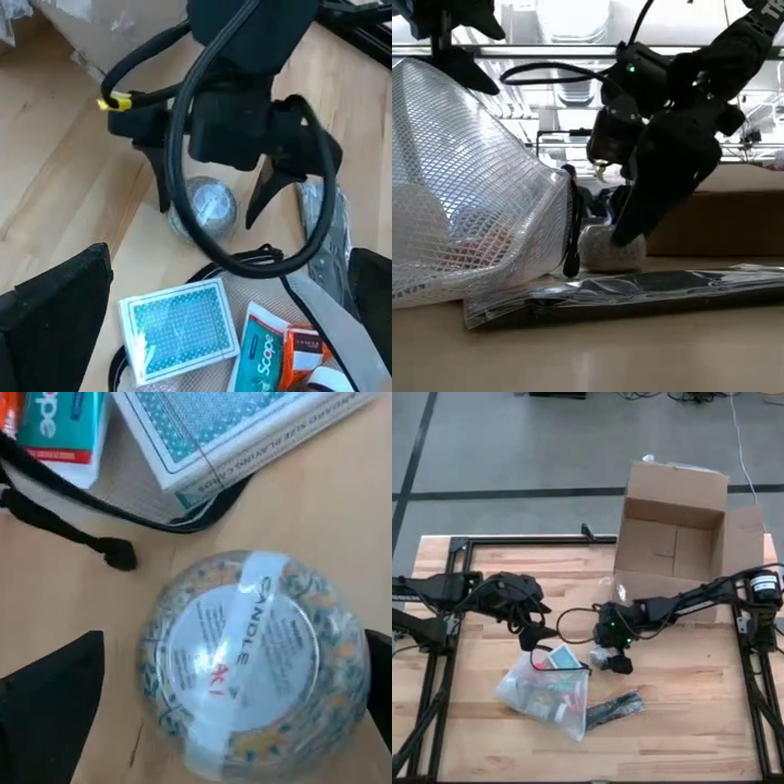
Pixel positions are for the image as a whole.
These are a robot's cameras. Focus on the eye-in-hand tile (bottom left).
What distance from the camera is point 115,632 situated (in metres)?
0.145

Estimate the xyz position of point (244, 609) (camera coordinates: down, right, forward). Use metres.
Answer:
(0.005, 0.012, 0.091)

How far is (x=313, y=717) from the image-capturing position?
0.277 ft

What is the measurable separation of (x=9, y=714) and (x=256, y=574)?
0.205 ft

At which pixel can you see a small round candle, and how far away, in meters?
(253, 661), 0.087 meters

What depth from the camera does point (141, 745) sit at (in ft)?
0.426

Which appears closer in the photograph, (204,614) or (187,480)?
(204,614)

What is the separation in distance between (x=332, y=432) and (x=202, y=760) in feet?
0.416

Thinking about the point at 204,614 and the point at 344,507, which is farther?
the point at 344,507

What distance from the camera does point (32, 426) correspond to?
16.1 cm

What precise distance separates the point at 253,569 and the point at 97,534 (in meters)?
0.090

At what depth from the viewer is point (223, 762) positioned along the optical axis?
0.087 metres

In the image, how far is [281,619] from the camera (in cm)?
8.9

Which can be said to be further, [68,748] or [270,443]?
[270,443]

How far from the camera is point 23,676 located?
74 mm

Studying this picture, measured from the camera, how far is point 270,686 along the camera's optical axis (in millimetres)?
86

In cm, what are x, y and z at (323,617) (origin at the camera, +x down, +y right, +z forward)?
(0.7, 3.2, 8.8)

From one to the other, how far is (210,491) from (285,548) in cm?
3.8
